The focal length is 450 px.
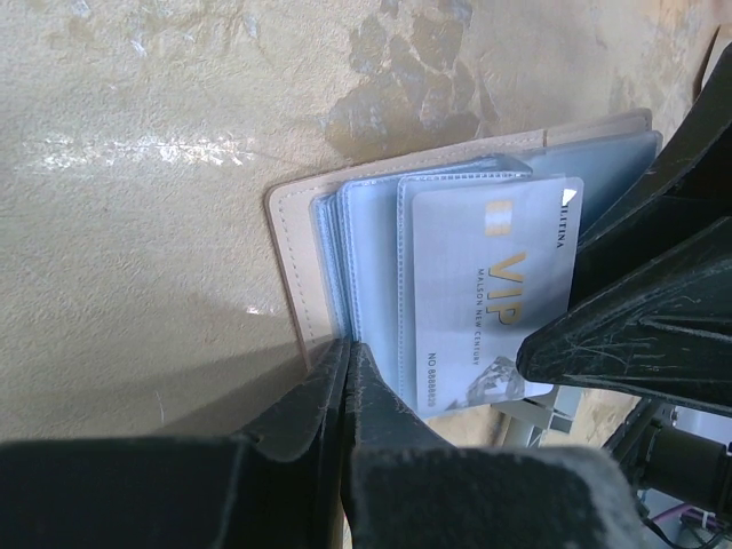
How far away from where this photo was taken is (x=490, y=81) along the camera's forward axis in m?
0.191

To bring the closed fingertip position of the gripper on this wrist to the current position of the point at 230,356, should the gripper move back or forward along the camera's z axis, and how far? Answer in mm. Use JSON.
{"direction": "back", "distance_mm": 22}

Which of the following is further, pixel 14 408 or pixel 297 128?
pixel 297 128

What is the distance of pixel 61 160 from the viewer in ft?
0.303

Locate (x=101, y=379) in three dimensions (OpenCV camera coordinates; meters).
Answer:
(-0.064, 0.024, 0.104)

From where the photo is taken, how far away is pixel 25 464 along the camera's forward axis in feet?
0.102

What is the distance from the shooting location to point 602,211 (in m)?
0.162

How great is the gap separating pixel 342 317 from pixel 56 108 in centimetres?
9.1

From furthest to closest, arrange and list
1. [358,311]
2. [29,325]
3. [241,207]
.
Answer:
[358,311] > [241,207] > [29,325]

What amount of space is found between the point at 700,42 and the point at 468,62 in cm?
36.2

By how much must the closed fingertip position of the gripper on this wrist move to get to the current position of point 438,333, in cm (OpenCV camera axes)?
(3.0, -0.6, 0.3)

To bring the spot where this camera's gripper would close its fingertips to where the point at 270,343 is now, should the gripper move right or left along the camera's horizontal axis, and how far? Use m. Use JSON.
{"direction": "left", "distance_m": 0.023}

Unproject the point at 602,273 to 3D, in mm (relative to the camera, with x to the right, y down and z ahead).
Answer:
(78, -1, 151)

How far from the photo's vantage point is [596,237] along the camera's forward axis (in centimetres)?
14.6

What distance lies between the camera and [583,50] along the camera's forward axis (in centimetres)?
24.6

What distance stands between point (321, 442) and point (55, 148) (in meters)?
0.081

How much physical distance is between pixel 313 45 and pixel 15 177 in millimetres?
83

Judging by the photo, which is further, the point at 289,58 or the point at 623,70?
the point at 623,70

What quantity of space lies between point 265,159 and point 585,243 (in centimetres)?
10.6

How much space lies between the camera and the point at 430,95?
16.6 cm

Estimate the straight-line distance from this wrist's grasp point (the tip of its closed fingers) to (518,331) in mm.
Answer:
59

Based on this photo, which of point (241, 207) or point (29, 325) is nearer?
point (29, 325)

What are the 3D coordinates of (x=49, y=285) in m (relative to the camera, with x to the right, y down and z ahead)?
(-0.069, 0.002, 0.094)

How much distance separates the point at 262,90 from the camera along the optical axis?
12.1 centimetres

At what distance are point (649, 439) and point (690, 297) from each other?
38.1cm

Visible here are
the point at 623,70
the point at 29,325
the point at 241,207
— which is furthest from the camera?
the point at 623,70

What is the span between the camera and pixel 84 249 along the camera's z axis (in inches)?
3.84
